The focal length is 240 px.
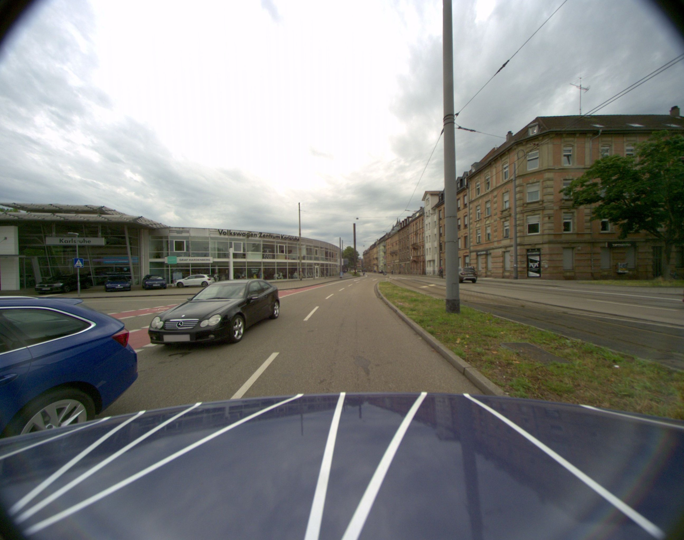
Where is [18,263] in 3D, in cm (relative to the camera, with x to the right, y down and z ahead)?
(-3110, -89, 2296)

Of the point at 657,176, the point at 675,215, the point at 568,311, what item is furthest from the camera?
the point at 675,215

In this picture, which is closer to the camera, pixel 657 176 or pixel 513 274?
pixel 657 176

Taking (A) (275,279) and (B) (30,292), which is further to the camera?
(A) (275,279)

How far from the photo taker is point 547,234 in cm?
2514

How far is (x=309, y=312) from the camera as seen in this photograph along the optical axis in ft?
32.3

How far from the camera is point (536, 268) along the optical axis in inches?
1195

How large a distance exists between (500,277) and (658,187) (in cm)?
1602

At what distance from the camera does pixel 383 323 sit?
747 centimetres

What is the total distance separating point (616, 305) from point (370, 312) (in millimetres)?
10416

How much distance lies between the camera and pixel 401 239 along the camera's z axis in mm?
79920

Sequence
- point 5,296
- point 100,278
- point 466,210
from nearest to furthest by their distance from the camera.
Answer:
point 5,296, point 100,278, point 466,210

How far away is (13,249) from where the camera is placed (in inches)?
900

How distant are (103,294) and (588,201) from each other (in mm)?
43206

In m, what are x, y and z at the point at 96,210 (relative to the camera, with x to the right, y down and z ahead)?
(-32.17, -8.04, 31.27)

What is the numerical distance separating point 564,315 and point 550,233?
22852 millimetres

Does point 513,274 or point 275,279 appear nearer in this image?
point 513,274

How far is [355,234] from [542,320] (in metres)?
51.3

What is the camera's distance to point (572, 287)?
61.0ft

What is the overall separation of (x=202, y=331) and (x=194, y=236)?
97.8 ft

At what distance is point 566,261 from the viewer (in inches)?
1002

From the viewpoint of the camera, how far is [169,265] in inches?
1178

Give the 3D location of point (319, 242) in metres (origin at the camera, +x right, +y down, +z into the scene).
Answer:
(-4.42, -5.63, 44.97)
